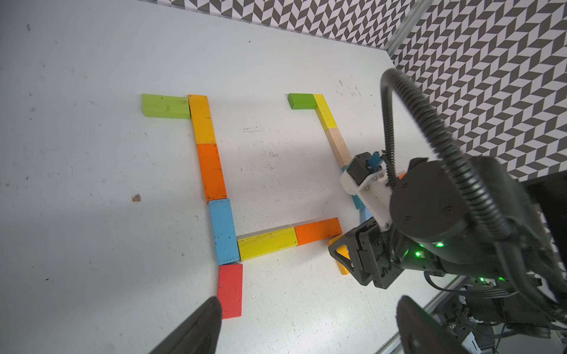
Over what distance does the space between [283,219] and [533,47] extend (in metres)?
0.73

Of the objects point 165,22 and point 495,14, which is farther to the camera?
point 495,14

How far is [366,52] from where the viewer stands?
0.69 metres

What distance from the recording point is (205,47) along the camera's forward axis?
0.40 meters

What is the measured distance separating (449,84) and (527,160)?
29.9 centimetres

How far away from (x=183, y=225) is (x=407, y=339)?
0.28m

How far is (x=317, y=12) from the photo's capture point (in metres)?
0.55

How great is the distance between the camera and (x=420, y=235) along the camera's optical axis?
130 millimetres

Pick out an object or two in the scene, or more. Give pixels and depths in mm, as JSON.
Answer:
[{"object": "red block", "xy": [230, 290], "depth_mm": 260}, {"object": "green block", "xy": [166, 106], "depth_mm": 313}]

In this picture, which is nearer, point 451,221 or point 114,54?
point 451,221

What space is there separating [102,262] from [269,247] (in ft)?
0.64

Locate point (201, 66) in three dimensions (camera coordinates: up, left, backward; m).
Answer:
(0.218, 0.187, -0.381)

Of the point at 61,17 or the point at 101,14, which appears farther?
the point at 101,14

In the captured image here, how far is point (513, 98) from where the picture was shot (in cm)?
53.3

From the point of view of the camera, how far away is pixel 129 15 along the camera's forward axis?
35.7 centimetres

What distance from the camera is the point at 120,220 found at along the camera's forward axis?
0.25 metres

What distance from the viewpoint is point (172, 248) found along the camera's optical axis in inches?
10.20

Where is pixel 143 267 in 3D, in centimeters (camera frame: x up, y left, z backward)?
(-9.1, 18.9, -24.0)
